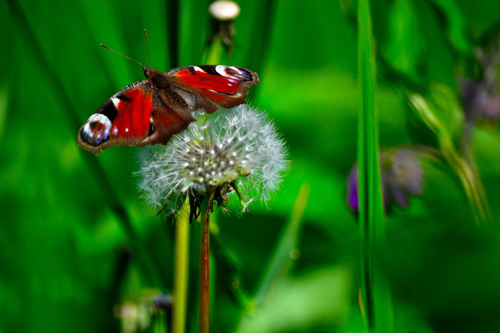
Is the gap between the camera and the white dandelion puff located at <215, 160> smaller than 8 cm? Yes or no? no
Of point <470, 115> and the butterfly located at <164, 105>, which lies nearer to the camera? the butterfly located at <164, 105>
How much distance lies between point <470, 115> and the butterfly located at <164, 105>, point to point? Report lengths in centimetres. 12.9 cm
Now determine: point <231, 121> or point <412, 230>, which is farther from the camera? point <412, 230>
